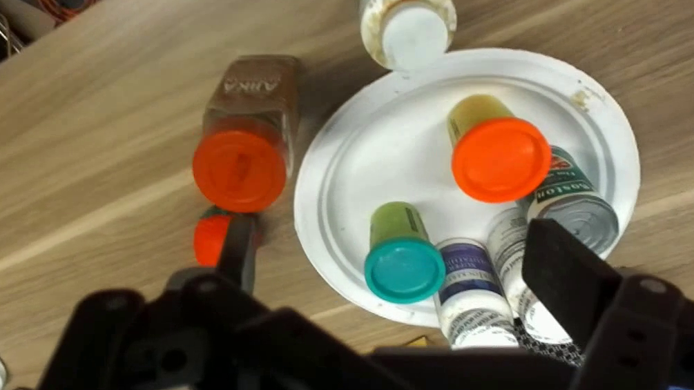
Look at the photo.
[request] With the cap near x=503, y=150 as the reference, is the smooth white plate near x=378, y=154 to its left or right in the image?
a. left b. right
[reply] a
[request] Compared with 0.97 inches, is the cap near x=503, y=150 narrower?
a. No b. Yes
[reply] a
